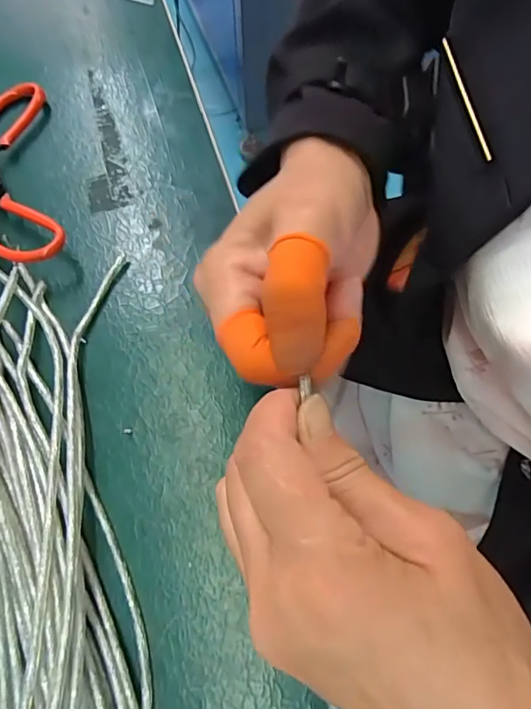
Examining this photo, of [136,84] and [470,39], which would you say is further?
[136,84]

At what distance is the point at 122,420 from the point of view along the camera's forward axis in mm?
280

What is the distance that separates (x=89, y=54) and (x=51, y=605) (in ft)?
1.211

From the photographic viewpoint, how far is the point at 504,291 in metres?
0.214

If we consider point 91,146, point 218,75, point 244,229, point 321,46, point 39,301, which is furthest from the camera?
point 218,75

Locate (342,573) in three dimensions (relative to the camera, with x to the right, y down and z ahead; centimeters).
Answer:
(1.9, 5.4, 12.5)

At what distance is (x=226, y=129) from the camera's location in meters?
1.310

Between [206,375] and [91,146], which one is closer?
[206,375]

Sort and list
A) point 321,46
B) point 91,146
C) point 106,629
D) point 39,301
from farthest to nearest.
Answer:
point 91,146 > point 39,301 > point 321,46 > point 106,629

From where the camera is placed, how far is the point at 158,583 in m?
0.253

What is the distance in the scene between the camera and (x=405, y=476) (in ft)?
1.459

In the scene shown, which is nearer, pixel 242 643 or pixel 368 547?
pixel 368 547

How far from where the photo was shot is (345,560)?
12.8cm

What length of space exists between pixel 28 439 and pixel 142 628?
0.370ft

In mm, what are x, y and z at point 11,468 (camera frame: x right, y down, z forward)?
(-132, 59, 256)

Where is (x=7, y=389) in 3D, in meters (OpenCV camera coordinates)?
(-0.144, 0.019, 0.274)

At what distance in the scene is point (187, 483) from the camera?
0.271 meters

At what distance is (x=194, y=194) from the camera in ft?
1.079

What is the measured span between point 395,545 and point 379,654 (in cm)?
3.1

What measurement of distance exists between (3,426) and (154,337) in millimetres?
95

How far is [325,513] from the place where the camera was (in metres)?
0.134

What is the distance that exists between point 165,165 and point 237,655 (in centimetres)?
29.4

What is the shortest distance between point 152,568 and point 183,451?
6.1 cm
